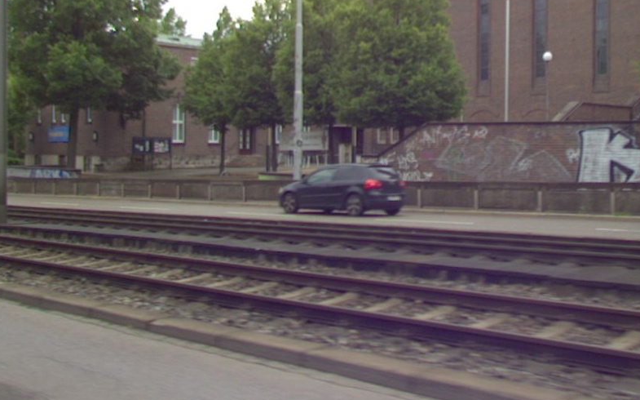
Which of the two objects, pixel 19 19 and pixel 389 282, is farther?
pixel 19 19

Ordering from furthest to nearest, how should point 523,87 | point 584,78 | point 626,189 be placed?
1. point 523,87
2. point 584,78
3. point 626,189

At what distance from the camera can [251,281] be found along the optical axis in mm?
10293

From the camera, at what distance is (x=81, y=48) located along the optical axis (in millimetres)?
48674

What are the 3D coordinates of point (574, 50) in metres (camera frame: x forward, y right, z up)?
(50.47, 16.30, 9.26)

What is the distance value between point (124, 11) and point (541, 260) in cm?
4045

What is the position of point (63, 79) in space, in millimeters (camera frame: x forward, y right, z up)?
(44749, -13712, 6323)

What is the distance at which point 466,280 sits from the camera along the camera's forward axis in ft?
30.7

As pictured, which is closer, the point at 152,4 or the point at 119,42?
the point at 119,42

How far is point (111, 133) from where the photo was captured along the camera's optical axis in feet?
177

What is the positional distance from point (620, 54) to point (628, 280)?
43.6 meters

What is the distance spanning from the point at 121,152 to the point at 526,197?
37.4 meters

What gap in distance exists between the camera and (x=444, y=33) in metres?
39.1

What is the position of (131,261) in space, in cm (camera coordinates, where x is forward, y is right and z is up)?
(1233, -274, -87)

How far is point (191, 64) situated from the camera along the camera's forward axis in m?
57.7

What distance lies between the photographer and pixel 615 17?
48.3 m

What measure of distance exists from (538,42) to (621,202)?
34728mm

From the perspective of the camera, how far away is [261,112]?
143 feet

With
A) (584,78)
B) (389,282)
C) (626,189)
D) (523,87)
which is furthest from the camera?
(523,87)

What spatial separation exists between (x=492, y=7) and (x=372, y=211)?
37281 mm

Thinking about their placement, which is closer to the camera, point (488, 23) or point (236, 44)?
point (236, 44)

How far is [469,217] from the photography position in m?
23.6

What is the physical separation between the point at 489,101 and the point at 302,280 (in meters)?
46.9
